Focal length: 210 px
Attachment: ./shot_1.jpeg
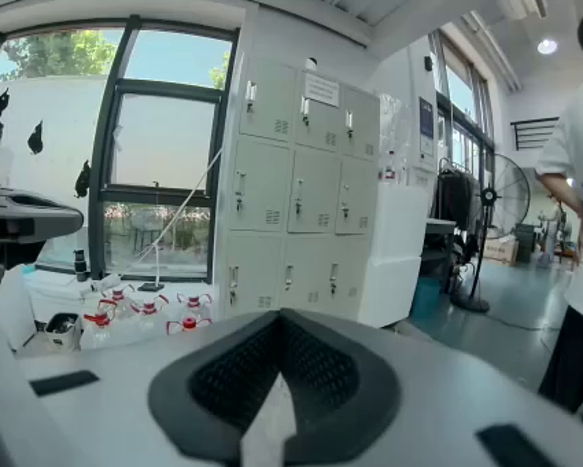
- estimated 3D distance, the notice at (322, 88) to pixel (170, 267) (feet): 5
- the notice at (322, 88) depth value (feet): 3
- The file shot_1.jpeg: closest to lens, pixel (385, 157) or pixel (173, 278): pixel (385, 157)
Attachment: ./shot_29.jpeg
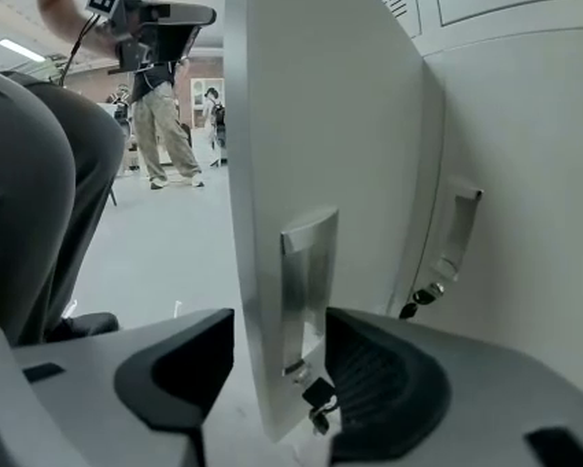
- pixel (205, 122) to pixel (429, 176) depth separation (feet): 11
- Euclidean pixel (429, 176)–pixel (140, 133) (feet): 7
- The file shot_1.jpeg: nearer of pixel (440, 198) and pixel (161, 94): pixel (161, 94)
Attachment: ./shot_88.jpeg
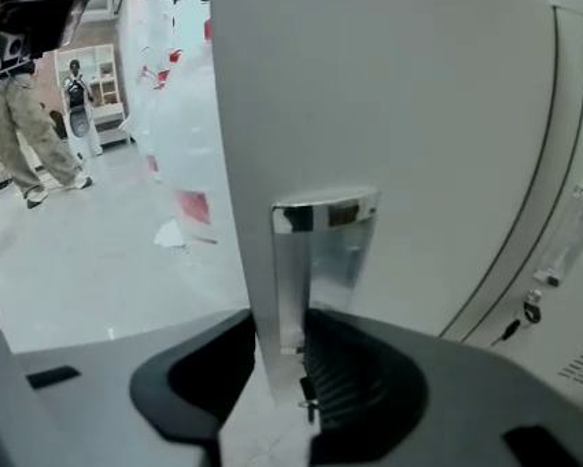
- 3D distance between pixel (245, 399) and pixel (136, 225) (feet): 2
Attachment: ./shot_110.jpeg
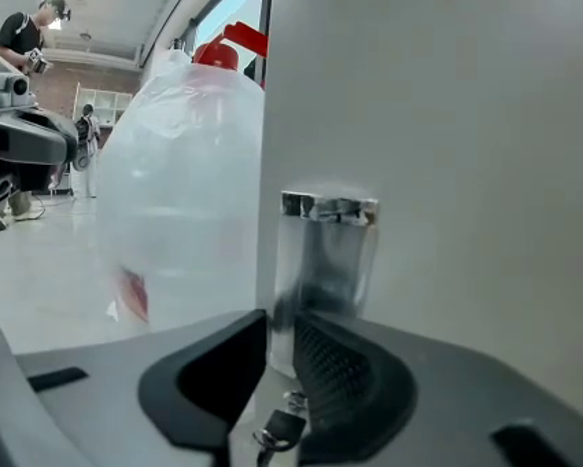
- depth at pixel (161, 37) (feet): 7
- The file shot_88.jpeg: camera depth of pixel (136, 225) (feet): 2
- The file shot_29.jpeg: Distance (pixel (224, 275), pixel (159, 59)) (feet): 2
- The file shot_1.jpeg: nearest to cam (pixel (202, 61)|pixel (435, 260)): pixel (202, 61)
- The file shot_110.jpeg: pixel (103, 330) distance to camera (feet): 1
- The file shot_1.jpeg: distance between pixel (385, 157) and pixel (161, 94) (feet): 6
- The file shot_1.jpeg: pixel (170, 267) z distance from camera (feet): 5
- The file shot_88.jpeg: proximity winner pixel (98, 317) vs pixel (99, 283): pixel (98, 317)
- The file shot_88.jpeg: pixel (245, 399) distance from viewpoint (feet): 1
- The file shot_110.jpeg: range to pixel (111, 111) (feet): 8
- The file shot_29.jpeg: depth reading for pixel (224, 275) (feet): 2
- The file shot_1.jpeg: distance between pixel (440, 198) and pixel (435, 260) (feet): 3
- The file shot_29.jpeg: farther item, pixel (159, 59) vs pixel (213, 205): pixel (213, 205)
